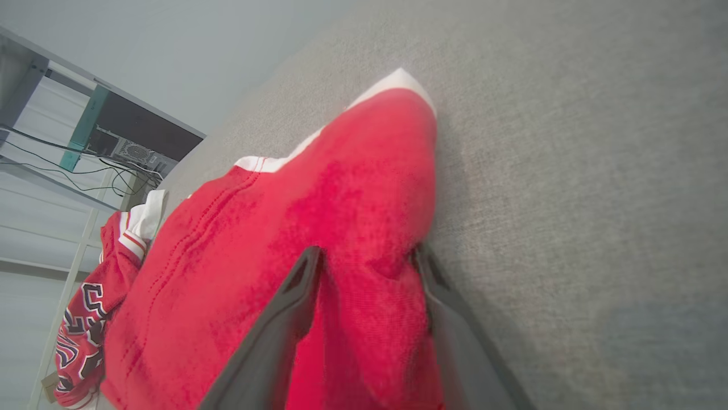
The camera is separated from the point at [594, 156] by 7.8 centimetres.
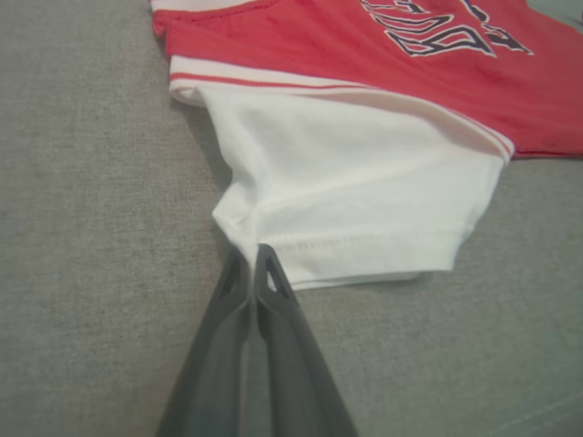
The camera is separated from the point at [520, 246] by 13.8 centimetres.
